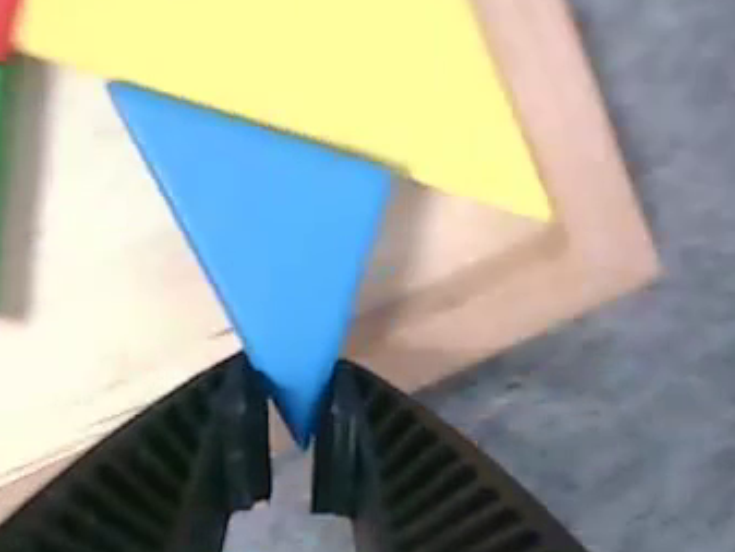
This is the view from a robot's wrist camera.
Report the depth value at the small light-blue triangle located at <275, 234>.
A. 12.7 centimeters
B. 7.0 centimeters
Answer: A.
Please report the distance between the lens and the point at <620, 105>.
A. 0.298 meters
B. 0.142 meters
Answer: B.
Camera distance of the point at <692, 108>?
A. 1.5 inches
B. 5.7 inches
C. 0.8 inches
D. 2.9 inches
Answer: B.
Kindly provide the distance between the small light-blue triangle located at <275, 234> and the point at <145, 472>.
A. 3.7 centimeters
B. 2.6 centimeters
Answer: A.
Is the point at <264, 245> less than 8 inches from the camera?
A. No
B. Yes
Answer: B.
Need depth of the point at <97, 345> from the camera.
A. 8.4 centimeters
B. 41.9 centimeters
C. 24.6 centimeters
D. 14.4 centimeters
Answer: D.
